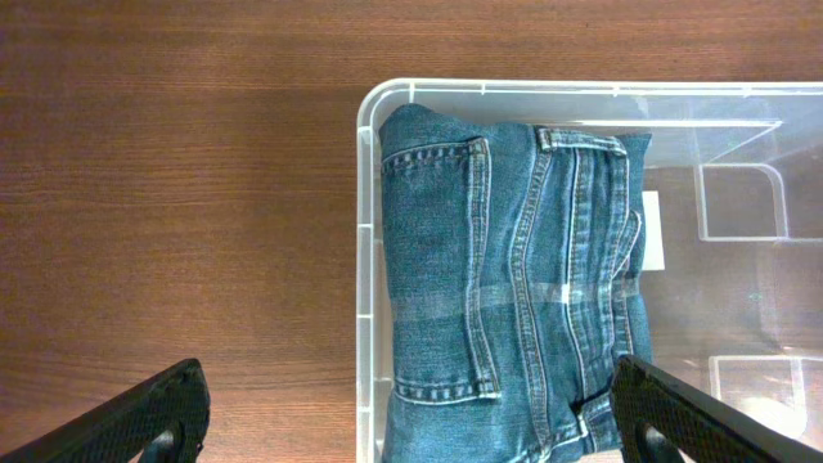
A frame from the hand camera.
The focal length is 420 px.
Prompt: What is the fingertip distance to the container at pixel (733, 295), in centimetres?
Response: about 41.1 centimetres

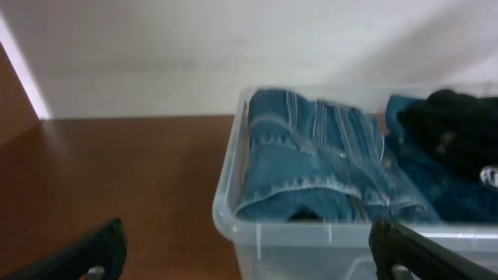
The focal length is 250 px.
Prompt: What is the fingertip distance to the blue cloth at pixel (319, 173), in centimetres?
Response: about 12.2 centimetres

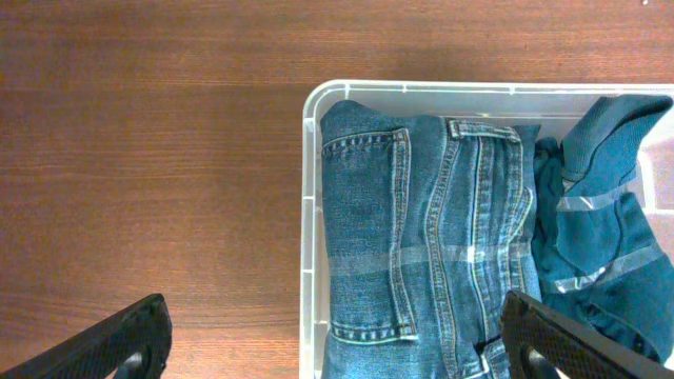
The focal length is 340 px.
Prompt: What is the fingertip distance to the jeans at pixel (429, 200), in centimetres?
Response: about 18.8 centimetres

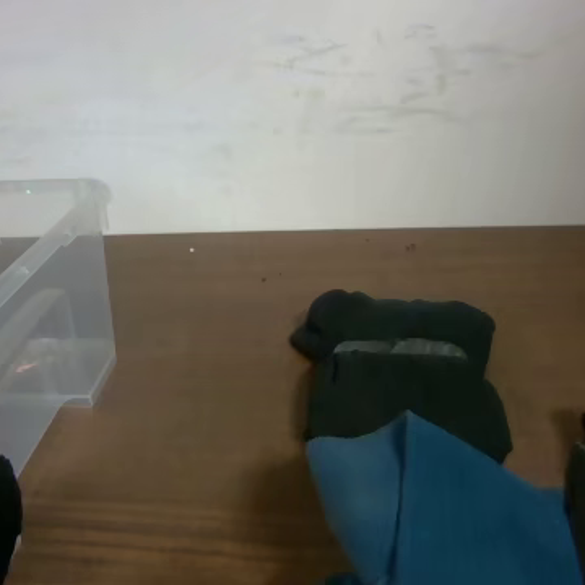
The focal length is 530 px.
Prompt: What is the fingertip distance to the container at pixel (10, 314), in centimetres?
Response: about 21.0 centimetres

